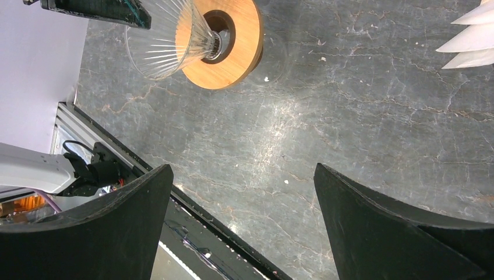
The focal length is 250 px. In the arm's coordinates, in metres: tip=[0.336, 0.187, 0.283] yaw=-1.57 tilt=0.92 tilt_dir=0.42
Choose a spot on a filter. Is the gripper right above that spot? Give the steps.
Filter: at (473, 38)
Where the gripper would land: (327, 140)
Error right in the image ≈ 0.160 m
Error up in the image ≈ 0.120 m
Image right, in the arm's axes = (cos(yaw), sin(yaw)) = (cos(-1.57), sin(-1.57)) = (0.001, -1.000)
Image up, in the arm's axes = (-sin(yaw), cos(yaw)) = (1.000, 0.001)
Move = error right * image right + error up * image up = 0.160 * (0.001, -1.000) + 0.120 * (1.000, 0.001) = (0.120, -0.160) m
Goal = tip + move = (0.336, 0.187) + (0.120, -0.160) = (0.456, 0.027) m
Length of the move = sqrt(0.120^2 + (-0.160)^2) = 0.200 m
Lined up (within 0.02 m)? 0.200 >= 0.02, so no
